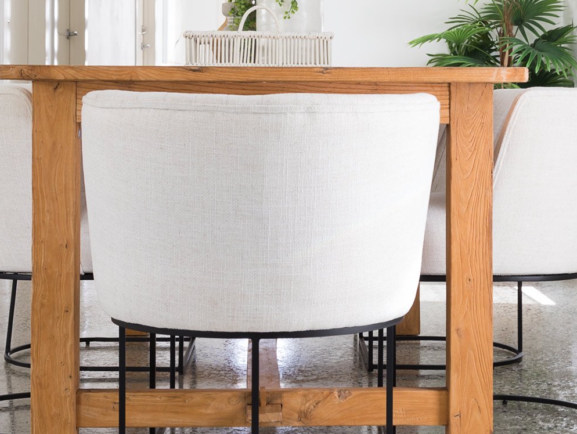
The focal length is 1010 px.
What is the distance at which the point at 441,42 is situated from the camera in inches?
191

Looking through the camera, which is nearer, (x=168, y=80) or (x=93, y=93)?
(x=93, y=93)

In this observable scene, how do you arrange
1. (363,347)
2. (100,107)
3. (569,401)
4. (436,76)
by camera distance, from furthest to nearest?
(363,347)
(569,401)
(436,76)
(100,107)

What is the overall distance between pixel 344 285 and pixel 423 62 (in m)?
3.48

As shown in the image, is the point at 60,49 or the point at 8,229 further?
the point at 60,49

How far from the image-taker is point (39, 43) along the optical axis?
19.8ft

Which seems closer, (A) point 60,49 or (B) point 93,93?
(B) point 93,93

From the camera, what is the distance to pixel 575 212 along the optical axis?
2196 millimetres

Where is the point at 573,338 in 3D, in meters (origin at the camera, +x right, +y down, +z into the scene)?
(0.94, 0.40, 3.30)

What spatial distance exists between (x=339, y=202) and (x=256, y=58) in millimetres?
1158

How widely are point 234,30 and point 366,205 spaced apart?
1.53 m

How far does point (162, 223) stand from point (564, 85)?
3511mm

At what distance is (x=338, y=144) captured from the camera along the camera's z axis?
155cm

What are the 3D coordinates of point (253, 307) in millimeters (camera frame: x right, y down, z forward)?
(-54, 140, 1599)

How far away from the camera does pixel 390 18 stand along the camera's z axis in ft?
16.1

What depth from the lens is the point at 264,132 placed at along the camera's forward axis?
60.1 inches

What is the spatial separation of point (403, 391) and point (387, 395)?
227 millimetres

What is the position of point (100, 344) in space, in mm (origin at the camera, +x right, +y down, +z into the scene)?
(-595, 406, 3308)

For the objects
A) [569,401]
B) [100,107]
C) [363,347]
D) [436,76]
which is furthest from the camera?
[363,347]

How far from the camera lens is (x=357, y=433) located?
92.9 inches

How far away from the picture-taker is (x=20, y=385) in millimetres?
2781

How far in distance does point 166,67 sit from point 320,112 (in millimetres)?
500

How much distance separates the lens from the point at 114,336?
3.37 metres
